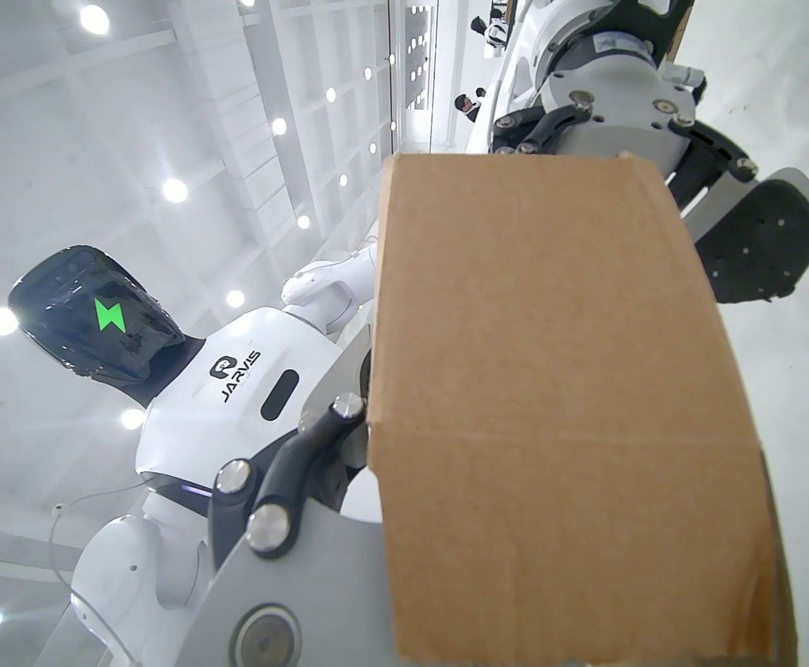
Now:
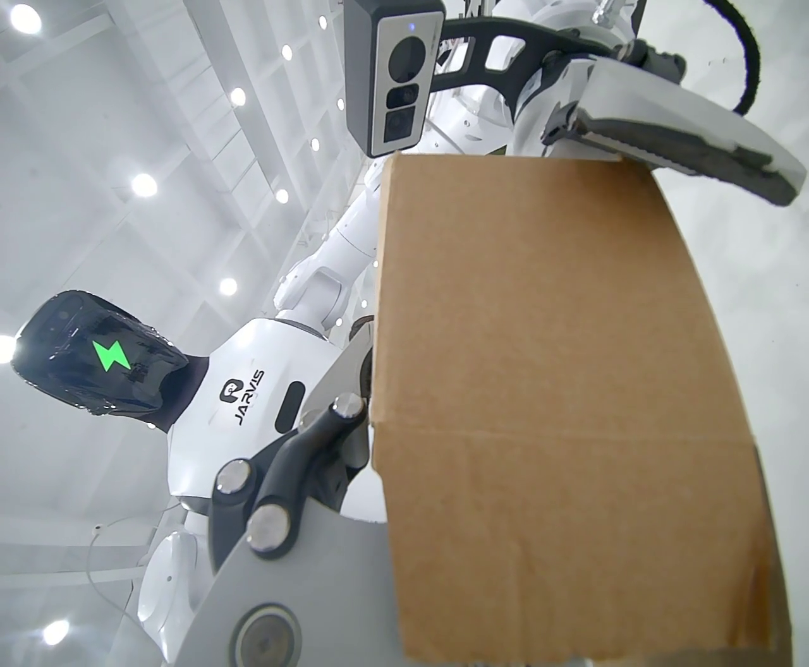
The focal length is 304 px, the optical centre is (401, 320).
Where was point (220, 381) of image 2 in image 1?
[214, 357]
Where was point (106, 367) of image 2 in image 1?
[102, 327]
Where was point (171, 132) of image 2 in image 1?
[211, 147]
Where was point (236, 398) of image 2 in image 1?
[227, 375]
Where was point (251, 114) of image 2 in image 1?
[288, 143]
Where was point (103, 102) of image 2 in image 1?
[152, 108]
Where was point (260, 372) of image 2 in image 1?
[256, 354]
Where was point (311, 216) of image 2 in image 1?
[328, 244]
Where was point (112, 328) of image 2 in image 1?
[117, 293]
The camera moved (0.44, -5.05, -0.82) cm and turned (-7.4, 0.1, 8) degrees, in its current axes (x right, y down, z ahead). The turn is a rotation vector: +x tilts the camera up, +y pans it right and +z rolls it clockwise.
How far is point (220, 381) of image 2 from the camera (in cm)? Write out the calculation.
Same point in image 1: (214, 357)
Lens distortion: small
Corrected for the turn = (214, 357) rotated by (7.4, -0.1, -8) degrees = (220, 343)
Parallax in y = 343 - 381 = -38 px
Pixels from centre = 343 - 320 = 23 px
Depth = (focal length * move down - pixels from centre * move ahead) / parallax = (304 * (-5.05) - 23 * (-0.82)) / (-38) = (-1535.2 - (-18.86)) / (-38) = -1516.34 / (-38) = 39.9 cm
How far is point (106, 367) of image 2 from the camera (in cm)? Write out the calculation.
Same point in image 1: (102, 327)
Lens distortion: too large to triangulate
Depth: about 41.0 cm
